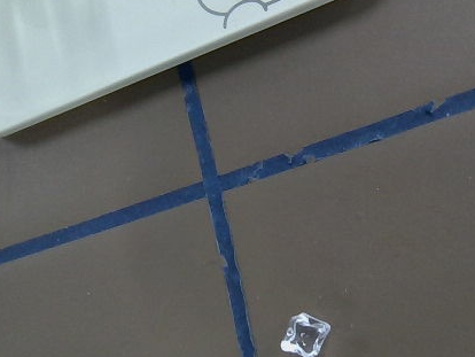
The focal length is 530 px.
1. Determine whether the ice at (x=306, y=333) is narrower than 4 cm.
Yes
2. What is the depth value of the ice at (x=306, y=333) in centimetres? A rough figure will do. Just the number.
29
